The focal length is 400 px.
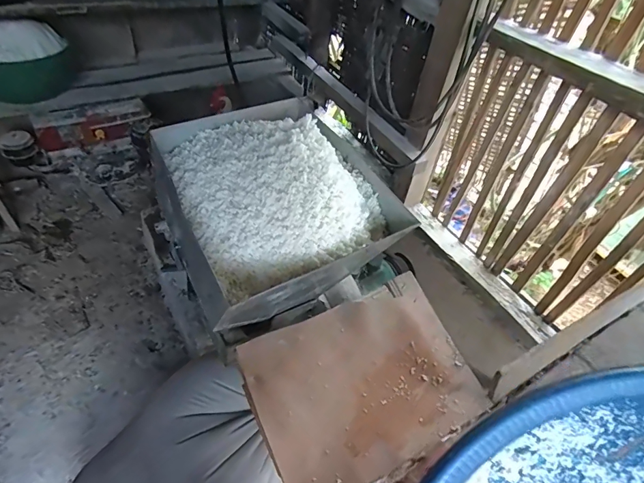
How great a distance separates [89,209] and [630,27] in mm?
2170

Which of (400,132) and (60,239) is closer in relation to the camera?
(400,132)

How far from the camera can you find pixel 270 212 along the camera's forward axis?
403 mm

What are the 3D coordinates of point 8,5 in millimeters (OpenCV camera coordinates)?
(-1120, -842, 1345)

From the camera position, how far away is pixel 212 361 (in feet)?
3.14

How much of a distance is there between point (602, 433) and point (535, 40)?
0.80 meters

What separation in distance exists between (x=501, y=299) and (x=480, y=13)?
77.0 centimetres

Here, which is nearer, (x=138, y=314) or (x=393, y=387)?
(x=393, y=387)

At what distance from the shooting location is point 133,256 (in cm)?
172.8

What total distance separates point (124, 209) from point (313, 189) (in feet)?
6.08

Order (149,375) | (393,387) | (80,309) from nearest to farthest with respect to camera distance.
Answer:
(393,387) → (149,375) → (80,309)

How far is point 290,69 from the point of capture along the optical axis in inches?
75.56

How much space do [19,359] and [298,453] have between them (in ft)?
4.67

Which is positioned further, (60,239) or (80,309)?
(60,239)

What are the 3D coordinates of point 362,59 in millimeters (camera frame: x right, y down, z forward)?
(140, -642, 1410)

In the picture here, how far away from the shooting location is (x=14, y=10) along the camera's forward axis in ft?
4.37

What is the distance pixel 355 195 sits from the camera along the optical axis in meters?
0.44

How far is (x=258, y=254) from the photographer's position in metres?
0.40

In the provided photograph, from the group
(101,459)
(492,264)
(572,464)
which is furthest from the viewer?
(492,264)

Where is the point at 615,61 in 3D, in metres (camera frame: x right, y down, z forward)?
(0.574, -0.354, 0.817)

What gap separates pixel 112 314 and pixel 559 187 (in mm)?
1606

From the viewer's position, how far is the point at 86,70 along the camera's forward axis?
5.536 ft

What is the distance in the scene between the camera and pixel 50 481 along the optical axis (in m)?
1.19
